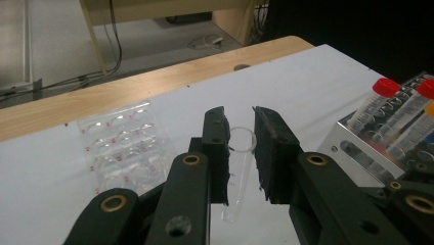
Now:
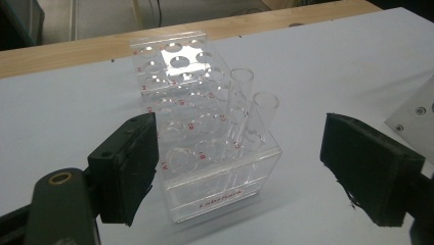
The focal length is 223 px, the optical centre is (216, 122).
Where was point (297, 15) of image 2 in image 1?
[241, 57]
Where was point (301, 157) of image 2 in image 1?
[243, 201]
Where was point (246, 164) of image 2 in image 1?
hidden
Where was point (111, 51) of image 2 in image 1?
[64, 111]
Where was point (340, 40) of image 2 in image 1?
[276, 80]
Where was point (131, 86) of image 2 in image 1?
[85, 150]
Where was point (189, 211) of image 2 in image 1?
out of view
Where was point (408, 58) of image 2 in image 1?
[332, 93]
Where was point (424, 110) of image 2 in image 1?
[336, 149]
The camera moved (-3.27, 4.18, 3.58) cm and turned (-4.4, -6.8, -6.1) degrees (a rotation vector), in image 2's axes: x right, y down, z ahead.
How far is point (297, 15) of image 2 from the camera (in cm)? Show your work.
Same point in image 1: (241, 57)
Lens distortion: small
Corrected for the turn = (241, 57) rotated by (4.4, 6.8, 6.1) degrees = (277, 41)
Disparity in y = 41 - 15 = 26 px
Pixels from centre = 41 - 122 = -81 px
Depth = (focal length * move down - pixels from centre * move ahead) / disparity = (223 * 4.18 - (-81) * 3.58) / 26 = (932.14 - (-289.98)) / 26 = 1222.12 / 26 = 47.0 cm
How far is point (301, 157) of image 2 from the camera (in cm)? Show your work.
Same point in image 1: (243, 201)
Lens distortion: small
Corrected for the turn = (243, 201) rotated by (4.4, 6.8, 6.1) degrees = (262, 187)
Disparity in x = 262 - 301 = -39 px
Pixels from centre = 262 - 216 = 46 px
Depth = (focal length * move right - pixels from centre * move ahead) / disparity = (223 * (-3.27) - 46 * 3.58) / (-39) = (-729.21 - 164.68) / (-39) = -893.89 / (-39) = 22.9 cm
